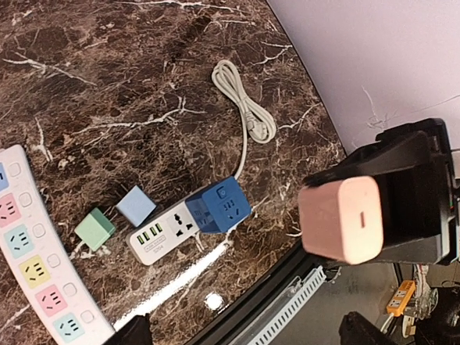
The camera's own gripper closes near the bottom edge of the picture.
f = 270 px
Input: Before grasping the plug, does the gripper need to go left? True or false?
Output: False
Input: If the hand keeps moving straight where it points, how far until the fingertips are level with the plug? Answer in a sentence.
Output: To be level with the plug, the gripper must still advance 4.3 cm.
